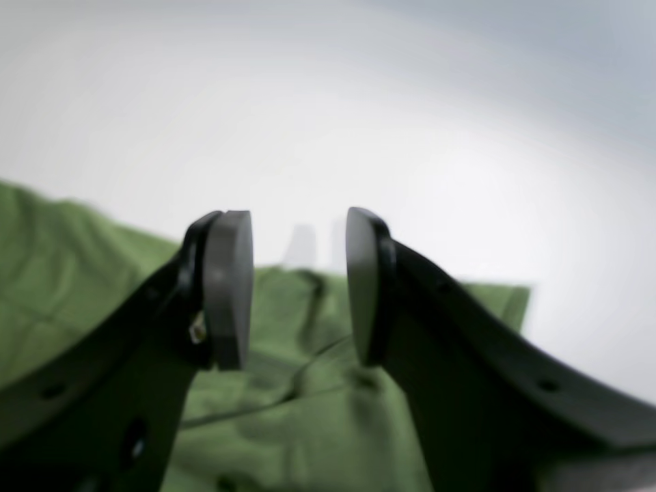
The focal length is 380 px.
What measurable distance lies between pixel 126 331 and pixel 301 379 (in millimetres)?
163

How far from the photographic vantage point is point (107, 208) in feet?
0.777

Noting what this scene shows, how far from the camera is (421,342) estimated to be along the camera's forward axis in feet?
0.257

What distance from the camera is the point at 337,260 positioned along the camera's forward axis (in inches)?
9.84

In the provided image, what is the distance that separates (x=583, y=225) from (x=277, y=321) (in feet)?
0.765

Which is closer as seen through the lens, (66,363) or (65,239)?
(66,363)

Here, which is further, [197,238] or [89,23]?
[89,23]

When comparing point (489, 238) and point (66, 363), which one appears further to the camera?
point (489, 238)

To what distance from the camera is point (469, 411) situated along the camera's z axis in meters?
0.064

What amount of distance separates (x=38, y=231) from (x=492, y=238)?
302 mm

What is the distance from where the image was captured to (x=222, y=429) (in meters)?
0.207

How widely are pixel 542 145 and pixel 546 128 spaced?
0.017 meters

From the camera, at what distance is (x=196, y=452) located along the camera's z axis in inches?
7.90

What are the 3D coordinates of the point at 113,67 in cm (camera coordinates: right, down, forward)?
(-15.9, -13.2, 26.3)

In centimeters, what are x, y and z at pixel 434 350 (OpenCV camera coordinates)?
(2.0, 2.0, 7.4)

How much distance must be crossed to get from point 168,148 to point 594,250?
0.310m

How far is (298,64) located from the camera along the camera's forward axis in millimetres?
285

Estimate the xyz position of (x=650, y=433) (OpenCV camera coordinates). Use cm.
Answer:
(3.7, 2.2, 4.6)

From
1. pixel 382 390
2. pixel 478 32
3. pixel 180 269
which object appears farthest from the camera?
pixel 478 32

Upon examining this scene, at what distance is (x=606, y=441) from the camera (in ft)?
0.147

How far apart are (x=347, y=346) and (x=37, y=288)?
0.193m

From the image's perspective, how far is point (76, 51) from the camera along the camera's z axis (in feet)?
0.861

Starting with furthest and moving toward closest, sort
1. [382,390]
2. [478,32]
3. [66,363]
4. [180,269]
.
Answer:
[478,32]
[382,390]
[180,269]
[66,363]
